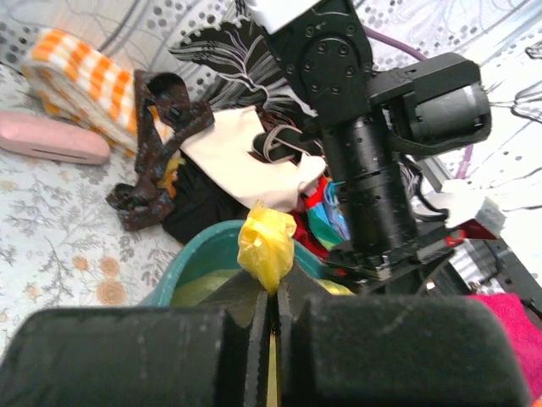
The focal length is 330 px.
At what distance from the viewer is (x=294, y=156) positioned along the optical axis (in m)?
0.730

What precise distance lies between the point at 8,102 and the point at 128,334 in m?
0.627

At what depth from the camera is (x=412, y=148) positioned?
25.9cm

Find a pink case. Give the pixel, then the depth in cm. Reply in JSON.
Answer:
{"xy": [51, 137], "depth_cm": 47.2}

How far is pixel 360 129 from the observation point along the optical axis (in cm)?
26.7

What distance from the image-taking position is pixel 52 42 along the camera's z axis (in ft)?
1.660

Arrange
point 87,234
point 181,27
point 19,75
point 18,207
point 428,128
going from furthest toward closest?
point 181,27 > point 19,75 > point 87,234 > point 18,207 > point 428,128

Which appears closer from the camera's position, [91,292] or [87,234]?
[91,292]

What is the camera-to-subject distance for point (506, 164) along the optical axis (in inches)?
25.94

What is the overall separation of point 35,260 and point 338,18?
0.423 m

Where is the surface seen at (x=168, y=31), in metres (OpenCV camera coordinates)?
(-0.199, -0.339, 0.627)

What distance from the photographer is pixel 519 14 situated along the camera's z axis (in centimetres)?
72.2

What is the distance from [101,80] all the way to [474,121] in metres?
0.573

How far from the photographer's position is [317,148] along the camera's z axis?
0.720 metres

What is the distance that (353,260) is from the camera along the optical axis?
0.967ft

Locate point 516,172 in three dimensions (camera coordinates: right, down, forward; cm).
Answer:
(48.1, -7.0, 64.0)

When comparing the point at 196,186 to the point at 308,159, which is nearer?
the point at 196,186

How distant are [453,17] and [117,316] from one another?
0.895 meters
